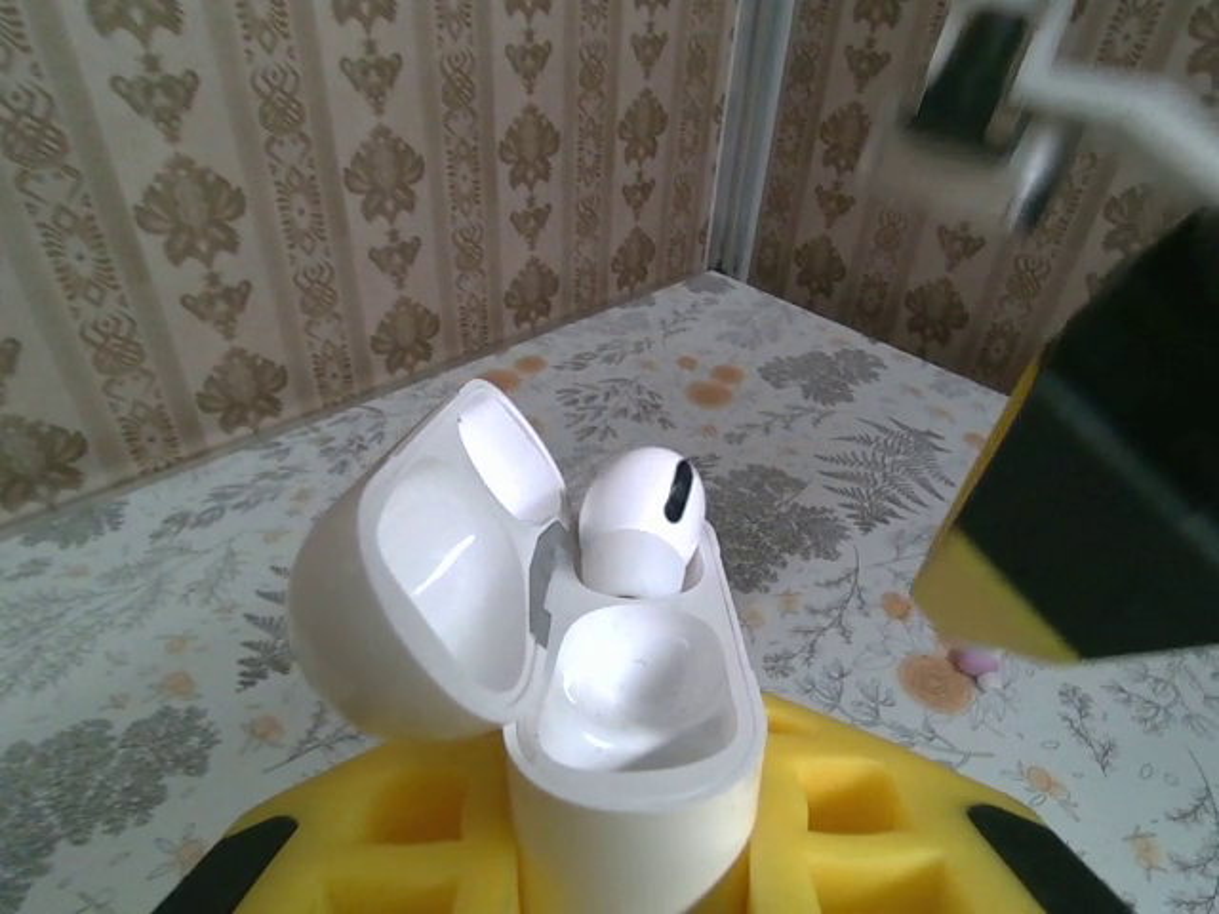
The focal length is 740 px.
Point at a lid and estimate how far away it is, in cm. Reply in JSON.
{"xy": [421, 576], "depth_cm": 5.5}
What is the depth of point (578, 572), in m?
0.082
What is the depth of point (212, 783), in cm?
34.1
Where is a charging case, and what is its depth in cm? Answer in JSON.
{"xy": [446, 619], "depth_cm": 5.5}
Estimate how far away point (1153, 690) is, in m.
0.415
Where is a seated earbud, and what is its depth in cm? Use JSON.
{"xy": [644, 505], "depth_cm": 8.4}
